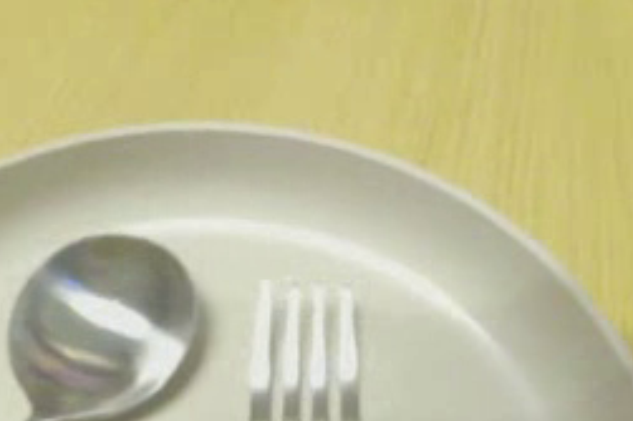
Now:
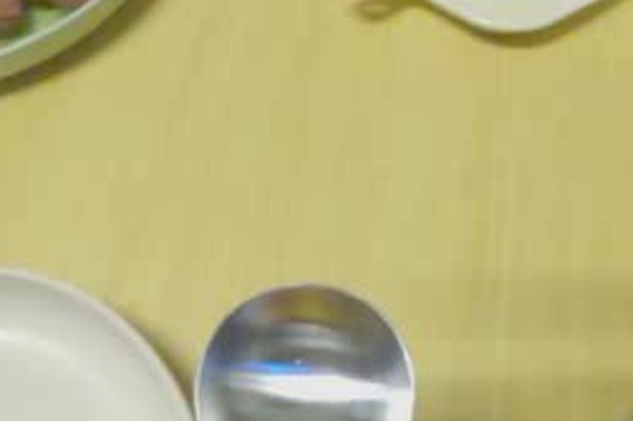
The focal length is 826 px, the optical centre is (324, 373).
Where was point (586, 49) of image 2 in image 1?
out of view
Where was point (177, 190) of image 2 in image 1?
[468, 111]
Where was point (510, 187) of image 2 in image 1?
out of view
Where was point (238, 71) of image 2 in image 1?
[514, 8]
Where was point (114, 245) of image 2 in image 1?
[393, 160]
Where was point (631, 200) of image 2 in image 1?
out of view
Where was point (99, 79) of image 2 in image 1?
out of view
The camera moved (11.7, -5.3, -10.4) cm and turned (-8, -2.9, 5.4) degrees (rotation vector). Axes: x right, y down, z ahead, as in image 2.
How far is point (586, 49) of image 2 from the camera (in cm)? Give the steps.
In image 1: out of view, so can't triangulate
Depth ~ 37.5 cm
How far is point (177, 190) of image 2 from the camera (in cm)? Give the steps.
In image 1: (468, 111)
Lens distortion: too large to triangulate
Depth ~ 35.7 cm
